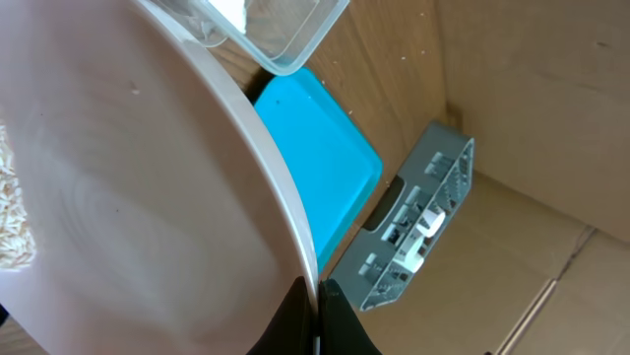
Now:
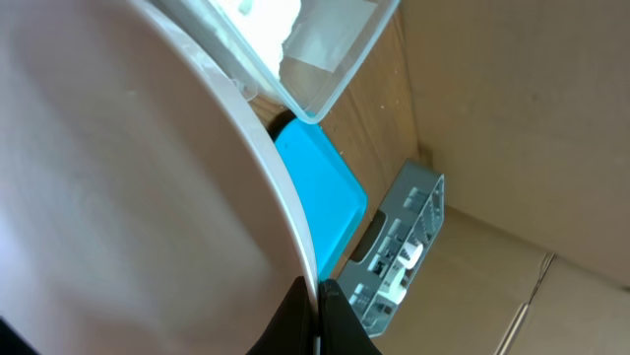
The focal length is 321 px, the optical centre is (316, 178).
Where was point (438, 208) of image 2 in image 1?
[465, 174]
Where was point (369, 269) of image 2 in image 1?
[383, 239]
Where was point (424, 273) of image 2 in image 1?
[445, 242]
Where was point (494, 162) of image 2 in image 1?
[535, 125]
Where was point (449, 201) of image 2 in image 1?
[478, 167]
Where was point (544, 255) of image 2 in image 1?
[583, 230]
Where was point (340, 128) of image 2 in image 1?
[348, 83]
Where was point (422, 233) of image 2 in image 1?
[445, 200]
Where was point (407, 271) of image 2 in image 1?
[426, 239]
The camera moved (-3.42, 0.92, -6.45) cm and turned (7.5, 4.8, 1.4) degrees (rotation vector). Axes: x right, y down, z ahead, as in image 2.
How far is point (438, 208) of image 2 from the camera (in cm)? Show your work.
Match in image 1: (465, 174)
Lens distortion: small
Corrected for the turn = (465, 174) rotated by (-7.5, -4.8, -1.4) degrees = (435, 212)
Shift in y = 212 - 208 = 4 px, too small to triangulate
Depth: about 104.9 cm
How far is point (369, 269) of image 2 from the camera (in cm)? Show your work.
Match in image 1: (383, 239)
Lens distortion: small
Corrected for the turn = (383, 239) rotated by (-7.5, -4.8, -1.4) degrees = (359, 281)
Shift in y = 281 - 269 = 12 px
Pixels from centre = 281 - 178 = 103 px
Depth = (focal length * move down - pixels from centre * move ahead) / shift = (321 * 0.92 - 103 * (-6.45)) / 12 = (295.32 - (-664.35)) / 12 = 959.67 / 12 = 80.0 cm
